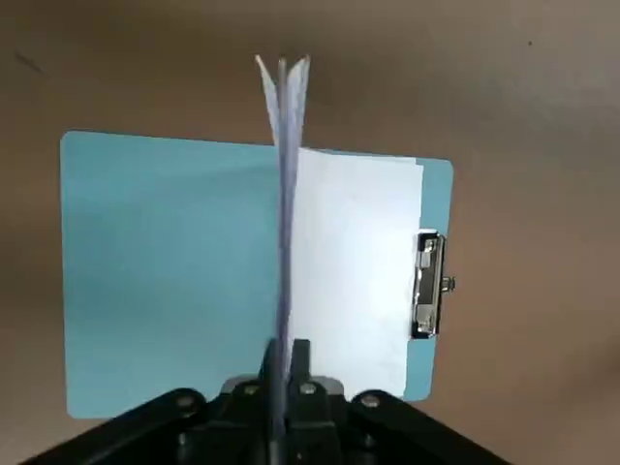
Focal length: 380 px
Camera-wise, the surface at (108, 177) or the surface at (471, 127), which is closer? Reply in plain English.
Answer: The surface at (108, 177), I think.
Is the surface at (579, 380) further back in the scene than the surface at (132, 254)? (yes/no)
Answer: Yes.
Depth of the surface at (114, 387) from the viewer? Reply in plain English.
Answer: The camera is 11.7 inches from the surface at (114, 387).
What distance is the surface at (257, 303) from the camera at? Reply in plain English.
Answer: Looks like 12.2 inches.
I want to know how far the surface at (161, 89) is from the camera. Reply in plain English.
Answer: 10.9 inches.
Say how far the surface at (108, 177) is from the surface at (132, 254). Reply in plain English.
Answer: ~2.3 inches
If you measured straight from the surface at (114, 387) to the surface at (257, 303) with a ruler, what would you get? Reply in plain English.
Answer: Roughly 5.1 inches.
